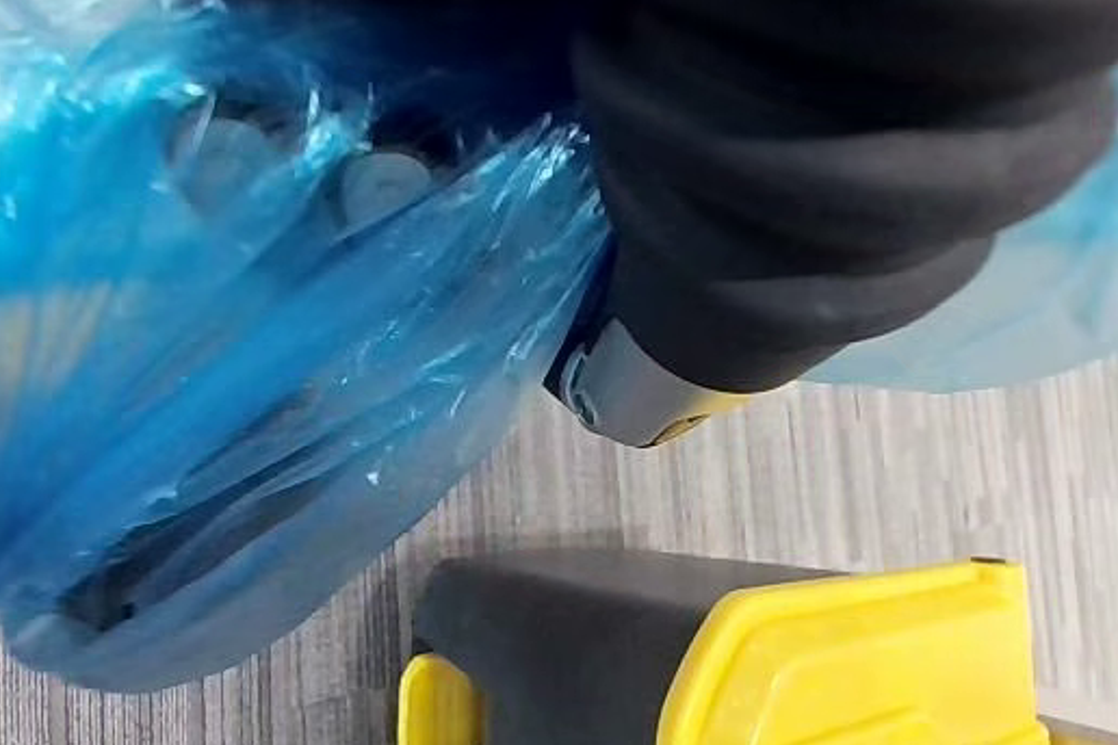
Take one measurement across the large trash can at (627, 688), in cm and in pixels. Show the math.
True size ≈ 50.1 cm
Opposite edges: (401, 688), (1034, 688)
Size in pixels = 1034 − 401 = 633 px
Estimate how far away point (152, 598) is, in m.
0.101
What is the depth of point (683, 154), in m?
0.060
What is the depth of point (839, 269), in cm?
6.5
